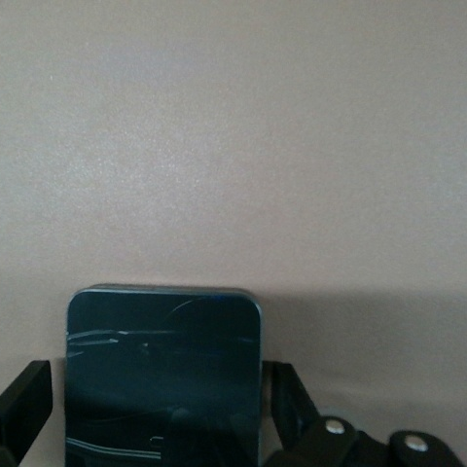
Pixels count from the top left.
**Tell me the distance from the viewpoint to the phone. [centimeters] Just the number.**
13.3

